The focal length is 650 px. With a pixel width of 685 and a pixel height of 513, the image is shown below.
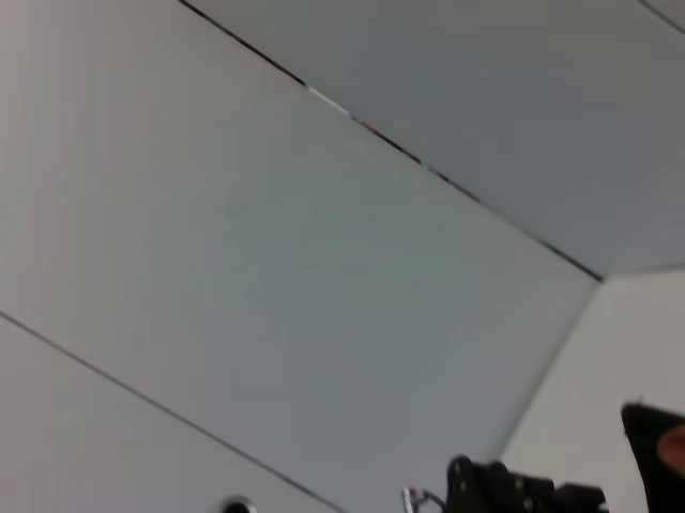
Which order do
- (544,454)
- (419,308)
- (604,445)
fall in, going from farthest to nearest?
(419,308)
(544,454)
(604,445)

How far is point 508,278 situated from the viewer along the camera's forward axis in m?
0.82

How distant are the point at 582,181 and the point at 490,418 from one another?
31.7cm

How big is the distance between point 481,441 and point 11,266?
0.57 meters

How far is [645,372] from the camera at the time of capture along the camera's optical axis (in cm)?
62.4

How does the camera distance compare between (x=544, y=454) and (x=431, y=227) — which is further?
(x=431, y=227)

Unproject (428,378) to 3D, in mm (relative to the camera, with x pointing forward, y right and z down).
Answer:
(786, 95, 147)

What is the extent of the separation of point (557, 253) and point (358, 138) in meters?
0.29

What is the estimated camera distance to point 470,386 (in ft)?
2.60

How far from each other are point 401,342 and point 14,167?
486 millimetres

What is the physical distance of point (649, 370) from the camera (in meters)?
0.62

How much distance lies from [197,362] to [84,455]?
15.2 cm

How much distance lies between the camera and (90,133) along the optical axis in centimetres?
74.7

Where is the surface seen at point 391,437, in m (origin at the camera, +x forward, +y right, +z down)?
(0.772, 0.049, 0.214)

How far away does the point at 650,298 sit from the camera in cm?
70.1

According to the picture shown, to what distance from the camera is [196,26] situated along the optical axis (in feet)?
2.55

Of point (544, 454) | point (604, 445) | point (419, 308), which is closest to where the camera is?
point (604, 445)

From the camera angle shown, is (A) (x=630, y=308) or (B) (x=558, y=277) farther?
(B) (x=558, y=277)

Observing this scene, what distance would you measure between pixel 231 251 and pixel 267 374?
0.490 feet

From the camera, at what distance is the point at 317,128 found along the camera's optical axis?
2.597 ft

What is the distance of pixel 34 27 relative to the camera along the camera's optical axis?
0.75m

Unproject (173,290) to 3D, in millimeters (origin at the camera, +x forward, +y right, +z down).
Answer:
(743, -201, 37)

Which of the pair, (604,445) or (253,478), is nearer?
(604,445)
